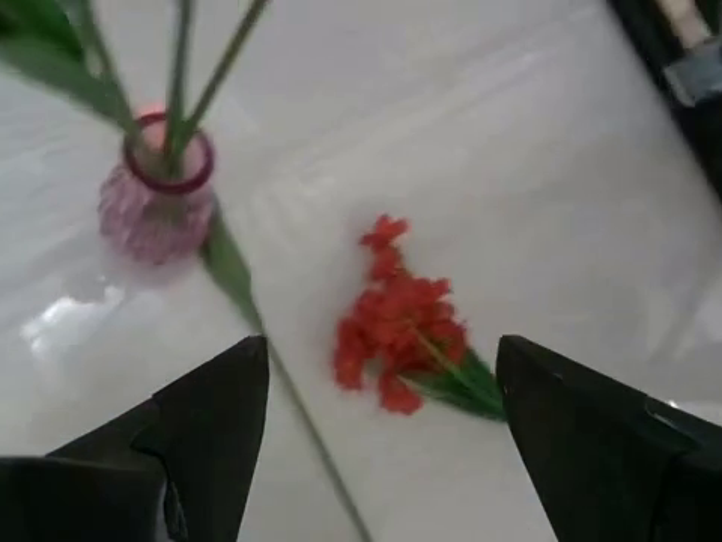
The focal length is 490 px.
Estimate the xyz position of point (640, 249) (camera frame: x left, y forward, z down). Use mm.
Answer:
(-288, 515, -22)

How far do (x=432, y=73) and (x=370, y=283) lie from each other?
20.7 centimetres

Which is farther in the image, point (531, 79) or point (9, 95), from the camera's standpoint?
point (531, 79)

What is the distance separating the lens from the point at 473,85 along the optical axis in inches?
17.82

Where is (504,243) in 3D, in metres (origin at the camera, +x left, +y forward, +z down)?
(-0.124, 0.428, -0.024)

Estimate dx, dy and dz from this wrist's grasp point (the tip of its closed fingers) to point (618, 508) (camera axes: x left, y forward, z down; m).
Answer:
(-0.031, -0.041, 0.013)

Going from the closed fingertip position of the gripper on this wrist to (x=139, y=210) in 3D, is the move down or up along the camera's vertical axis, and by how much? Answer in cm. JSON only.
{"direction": "up", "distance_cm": 5.1}

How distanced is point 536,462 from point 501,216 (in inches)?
14.37

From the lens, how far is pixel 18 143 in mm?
269

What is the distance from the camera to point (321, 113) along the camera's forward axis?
0.37 meters

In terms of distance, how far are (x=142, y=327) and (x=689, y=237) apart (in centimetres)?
57.6

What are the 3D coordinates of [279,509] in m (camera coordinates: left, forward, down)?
(0.050, 0.290, 0.144)

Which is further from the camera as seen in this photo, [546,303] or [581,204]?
[581,204]

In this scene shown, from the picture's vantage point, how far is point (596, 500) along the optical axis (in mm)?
74

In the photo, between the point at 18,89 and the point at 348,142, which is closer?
the point at 18,89

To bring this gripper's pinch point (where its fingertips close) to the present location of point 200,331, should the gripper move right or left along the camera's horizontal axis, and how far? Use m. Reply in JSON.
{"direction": "left", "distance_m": 0.103}

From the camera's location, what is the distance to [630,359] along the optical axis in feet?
1.55

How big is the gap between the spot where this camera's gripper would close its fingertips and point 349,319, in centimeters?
22.8

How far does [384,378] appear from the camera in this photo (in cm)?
33.5

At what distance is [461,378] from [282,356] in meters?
0.13

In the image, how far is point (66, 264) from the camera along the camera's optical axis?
0.27 meters

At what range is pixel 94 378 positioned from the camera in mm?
260

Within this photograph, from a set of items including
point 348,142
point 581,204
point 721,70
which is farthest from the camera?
point 721,70

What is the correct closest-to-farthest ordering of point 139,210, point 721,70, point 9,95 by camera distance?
point 139,210
point 9,95
point 721,70

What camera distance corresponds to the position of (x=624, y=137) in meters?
0.54

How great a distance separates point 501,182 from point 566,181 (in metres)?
0.09

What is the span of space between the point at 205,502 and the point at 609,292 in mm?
485
